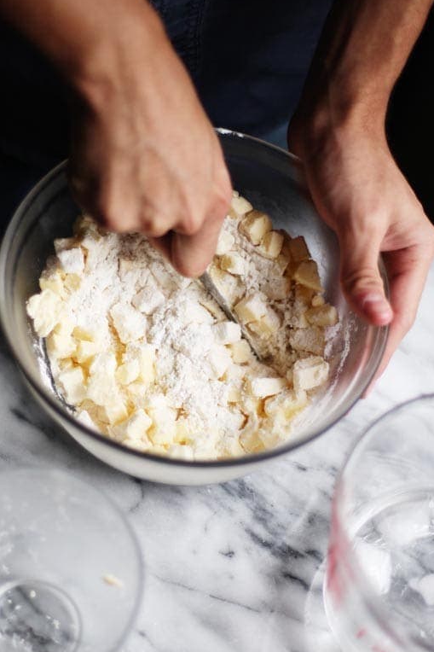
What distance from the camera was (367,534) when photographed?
953mm

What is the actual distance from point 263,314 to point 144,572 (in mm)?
284

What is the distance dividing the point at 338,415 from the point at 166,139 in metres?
0.28

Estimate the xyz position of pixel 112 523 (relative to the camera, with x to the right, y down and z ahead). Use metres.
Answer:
(-0.09, 0.18, 0.82)

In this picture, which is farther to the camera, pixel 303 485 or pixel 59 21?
pixel 303 485

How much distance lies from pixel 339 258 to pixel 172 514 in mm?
319

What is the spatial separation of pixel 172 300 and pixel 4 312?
0.18m

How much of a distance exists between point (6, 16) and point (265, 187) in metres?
0.37

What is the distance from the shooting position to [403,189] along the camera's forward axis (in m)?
0.95

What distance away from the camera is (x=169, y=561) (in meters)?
0.90

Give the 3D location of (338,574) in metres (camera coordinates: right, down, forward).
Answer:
(0.11, 0.22, 0.84)

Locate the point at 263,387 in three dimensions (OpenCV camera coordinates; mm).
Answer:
(45, 59, 912)

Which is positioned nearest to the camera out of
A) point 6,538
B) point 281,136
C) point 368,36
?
point 6,538

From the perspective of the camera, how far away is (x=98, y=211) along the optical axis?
794 millimetres

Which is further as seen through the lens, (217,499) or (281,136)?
(281,136)

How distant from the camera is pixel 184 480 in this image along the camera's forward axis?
86cm

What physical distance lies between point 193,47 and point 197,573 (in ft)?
2.05

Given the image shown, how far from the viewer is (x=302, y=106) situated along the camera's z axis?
41.8 inches

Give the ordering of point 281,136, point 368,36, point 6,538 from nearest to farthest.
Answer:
point 6,538, point 368,36, point 281,136

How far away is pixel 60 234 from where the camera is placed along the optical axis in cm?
98

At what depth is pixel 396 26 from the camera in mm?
1008

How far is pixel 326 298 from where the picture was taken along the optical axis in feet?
3.32

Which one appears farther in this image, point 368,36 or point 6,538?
point 368,36
